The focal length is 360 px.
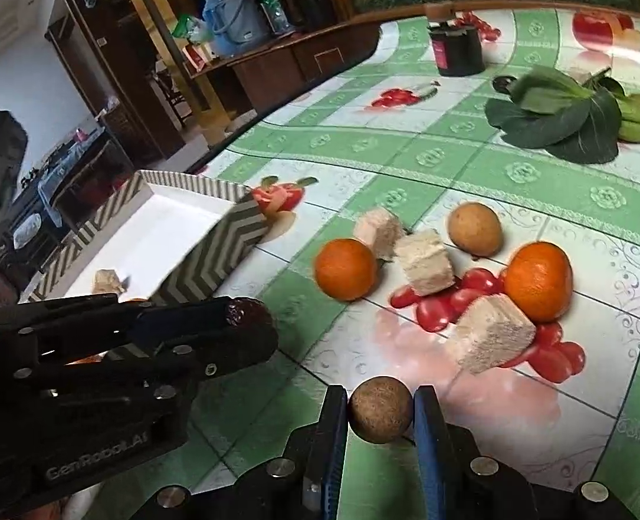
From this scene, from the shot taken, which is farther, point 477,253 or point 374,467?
point 477,253

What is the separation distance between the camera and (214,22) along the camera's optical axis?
1.330m

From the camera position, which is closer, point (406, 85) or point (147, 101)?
point (406, 85)

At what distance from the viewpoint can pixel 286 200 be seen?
28.1 cm

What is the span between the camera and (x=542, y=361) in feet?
0.397

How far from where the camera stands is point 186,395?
0.105m

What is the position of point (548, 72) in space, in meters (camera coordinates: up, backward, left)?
(0.151, -0.210, -0.164)

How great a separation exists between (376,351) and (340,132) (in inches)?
9.60

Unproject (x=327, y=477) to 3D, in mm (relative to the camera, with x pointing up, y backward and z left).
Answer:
(-50, -74, 0)

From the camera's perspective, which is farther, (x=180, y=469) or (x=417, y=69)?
(x=417, y=69)

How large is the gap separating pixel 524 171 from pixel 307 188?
0.159 metres

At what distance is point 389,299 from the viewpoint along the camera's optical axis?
0.175 m

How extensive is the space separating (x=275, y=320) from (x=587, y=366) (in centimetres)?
15.6

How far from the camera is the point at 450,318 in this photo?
0.503 feet

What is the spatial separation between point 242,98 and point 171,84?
2.626 metres

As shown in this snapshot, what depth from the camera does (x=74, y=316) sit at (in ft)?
0.442

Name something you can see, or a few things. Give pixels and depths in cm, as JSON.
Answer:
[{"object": "small brown round fruit", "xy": [381, 410], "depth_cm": 10.4}]

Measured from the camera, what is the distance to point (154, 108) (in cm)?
329.9
